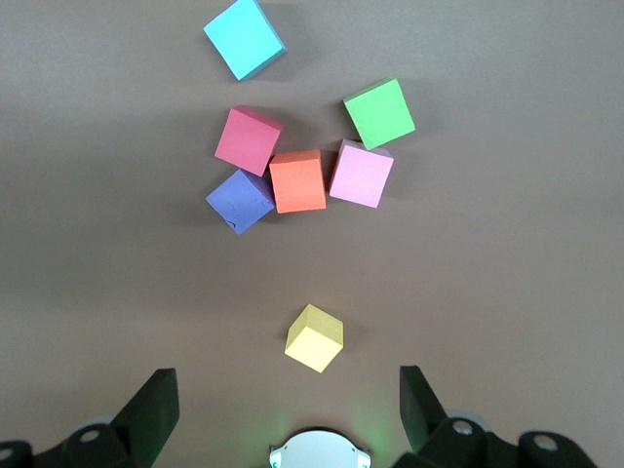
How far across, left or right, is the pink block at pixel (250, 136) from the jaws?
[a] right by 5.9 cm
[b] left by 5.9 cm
b
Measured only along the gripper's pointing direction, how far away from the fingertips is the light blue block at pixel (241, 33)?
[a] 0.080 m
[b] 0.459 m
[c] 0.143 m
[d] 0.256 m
d
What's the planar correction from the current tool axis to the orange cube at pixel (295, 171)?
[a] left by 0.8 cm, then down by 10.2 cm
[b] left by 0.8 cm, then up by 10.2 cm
b
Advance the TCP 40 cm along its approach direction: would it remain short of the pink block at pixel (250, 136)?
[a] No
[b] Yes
a
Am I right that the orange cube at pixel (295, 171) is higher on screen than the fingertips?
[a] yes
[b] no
a
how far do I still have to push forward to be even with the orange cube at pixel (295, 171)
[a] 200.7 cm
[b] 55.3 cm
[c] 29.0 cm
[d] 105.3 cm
c
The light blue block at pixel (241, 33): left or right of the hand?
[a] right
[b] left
b
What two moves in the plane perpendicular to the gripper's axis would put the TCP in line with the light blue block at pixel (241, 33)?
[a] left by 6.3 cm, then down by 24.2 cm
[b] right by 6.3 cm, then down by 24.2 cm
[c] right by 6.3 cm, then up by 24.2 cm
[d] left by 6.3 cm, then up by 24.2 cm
d
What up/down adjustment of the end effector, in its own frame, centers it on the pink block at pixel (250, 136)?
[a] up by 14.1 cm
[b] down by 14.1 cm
a
